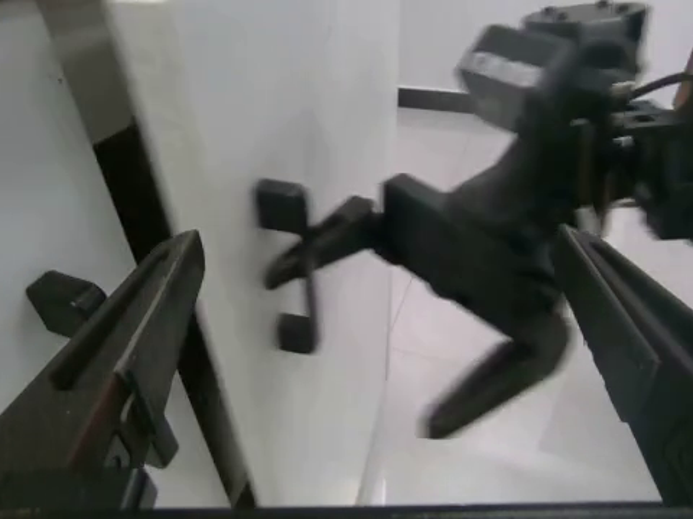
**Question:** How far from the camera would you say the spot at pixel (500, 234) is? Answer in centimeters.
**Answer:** 20.7 centimeters

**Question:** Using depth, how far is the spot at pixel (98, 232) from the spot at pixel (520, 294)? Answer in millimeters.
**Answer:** 180 millimeters

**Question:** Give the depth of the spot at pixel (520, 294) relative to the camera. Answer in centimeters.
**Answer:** 20.9 centimeters

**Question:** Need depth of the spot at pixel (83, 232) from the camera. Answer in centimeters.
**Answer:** 18.5 centimeters

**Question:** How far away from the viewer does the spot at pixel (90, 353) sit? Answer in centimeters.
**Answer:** 8.5 centimeters

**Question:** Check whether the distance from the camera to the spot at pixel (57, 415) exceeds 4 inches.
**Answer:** no

